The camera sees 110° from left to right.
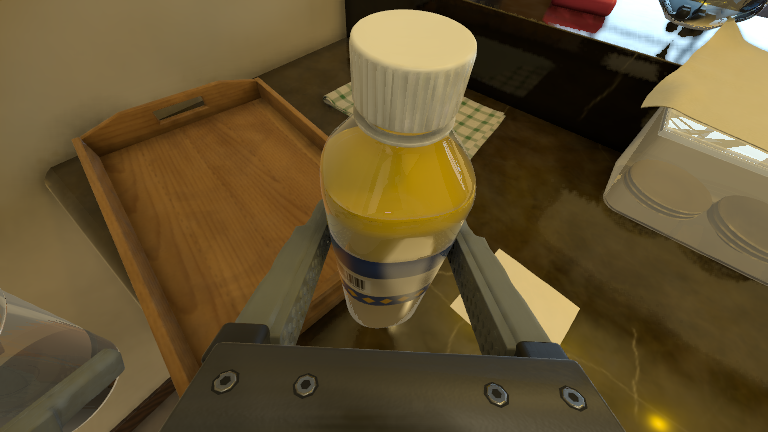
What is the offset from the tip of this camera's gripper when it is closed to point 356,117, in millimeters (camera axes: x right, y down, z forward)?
(-11, -29, -85)

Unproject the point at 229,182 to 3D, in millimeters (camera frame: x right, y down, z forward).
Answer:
(-245, -53, 429)

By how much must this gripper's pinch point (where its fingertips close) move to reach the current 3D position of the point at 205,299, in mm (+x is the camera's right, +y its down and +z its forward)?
(-215, 100, 154)

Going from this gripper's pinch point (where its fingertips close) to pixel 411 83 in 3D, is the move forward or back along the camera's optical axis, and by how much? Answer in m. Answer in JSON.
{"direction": "back", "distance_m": 0.105}

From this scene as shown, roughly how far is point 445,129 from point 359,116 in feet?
0.09

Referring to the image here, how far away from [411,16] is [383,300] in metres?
0.13

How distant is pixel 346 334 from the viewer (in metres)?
0.32

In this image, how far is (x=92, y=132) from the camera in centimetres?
42.1

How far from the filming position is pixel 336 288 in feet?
1.04

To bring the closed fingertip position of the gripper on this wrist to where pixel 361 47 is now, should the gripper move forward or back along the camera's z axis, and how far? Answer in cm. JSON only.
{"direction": "back", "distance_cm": 10.4}

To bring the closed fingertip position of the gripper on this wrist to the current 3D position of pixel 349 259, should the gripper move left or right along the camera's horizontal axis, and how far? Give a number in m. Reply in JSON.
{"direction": "left", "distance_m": 0.018}

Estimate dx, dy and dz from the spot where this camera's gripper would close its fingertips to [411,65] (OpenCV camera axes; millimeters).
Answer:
(3, -33, -108)

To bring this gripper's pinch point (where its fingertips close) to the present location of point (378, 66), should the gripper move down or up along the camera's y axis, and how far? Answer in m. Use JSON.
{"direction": "up", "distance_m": 0.033}

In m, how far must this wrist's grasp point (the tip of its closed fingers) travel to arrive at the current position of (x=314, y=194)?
0.28

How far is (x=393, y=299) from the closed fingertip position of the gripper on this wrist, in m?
0.05

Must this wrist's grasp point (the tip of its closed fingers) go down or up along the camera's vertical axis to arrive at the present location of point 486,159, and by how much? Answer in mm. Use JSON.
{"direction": "up", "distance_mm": 104}

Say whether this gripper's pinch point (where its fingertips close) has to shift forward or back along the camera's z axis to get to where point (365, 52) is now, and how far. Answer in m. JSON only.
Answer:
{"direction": "back", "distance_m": 0.105}

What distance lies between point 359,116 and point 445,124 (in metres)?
0.03

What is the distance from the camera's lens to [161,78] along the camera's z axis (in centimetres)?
49.2

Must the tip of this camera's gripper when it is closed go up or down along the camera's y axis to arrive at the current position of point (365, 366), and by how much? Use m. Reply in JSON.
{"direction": "down", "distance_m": 0.032}
